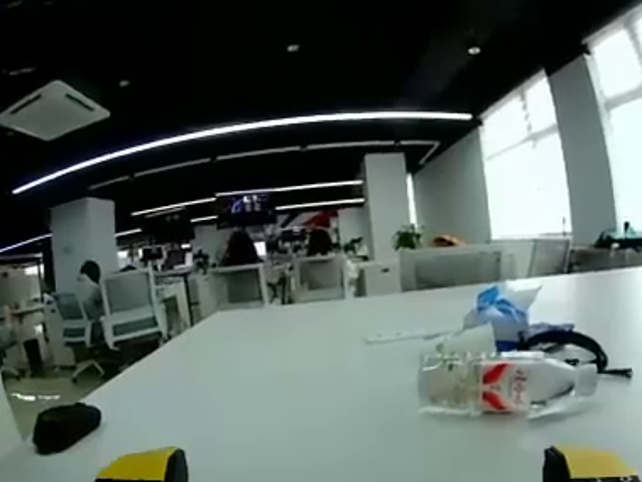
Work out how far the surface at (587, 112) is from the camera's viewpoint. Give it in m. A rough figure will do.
2.6

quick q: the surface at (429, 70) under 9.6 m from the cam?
yep

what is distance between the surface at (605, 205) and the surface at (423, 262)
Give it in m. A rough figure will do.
2.4

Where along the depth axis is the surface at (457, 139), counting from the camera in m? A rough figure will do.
5.7

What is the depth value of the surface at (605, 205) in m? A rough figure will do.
2.4

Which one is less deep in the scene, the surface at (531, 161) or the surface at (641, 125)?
surface at (641, 125)

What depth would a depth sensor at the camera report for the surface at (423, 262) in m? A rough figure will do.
1.4

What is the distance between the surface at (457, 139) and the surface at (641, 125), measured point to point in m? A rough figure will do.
3.8

